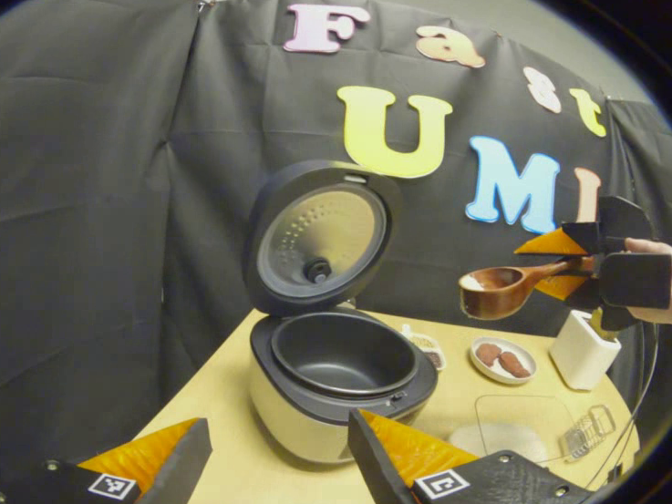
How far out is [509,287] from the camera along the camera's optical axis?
31.9 cm

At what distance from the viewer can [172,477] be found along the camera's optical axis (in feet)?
0.203

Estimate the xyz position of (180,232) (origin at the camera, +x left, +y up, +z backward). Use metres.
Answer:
(0.496, 0.081, -0.848)

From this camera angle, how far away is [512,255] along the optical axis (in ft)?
2.948

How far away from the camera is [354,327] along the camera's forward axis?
1.626 ft

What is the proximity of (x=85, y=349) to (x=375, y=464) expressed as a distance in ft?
2.660

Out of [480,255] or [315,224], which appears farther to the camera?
[480,255]

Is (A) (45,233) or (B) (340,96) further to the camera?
(B) (340,96)

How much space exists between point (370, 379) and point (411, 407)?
0.182 meters

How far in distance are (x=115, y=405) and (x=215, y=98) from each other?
1166 millimetres

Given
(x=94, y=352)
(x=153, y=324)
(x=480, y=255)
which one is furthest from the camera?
(x=480, y=255)

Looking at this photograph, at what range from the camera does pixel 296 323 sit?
0.447m

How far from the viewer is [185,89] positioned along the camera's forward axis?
758 mm

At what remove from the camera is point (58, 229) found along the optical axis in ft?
1.450

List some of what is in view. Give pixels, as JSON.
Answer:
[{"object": "rice cooker", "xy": [333, 384]}, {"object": "white chopstick holder", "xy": [584, 349]}, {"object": "wooden spoon", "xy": [501, 289]}, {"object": "wire clip", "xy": [588, 433]}]

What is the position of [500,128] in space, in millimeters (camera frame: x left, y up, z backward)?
(-592, 493, -811)

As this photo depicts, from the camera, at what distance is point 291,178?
335mm

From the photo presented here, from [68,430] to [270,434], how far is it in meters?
0.653
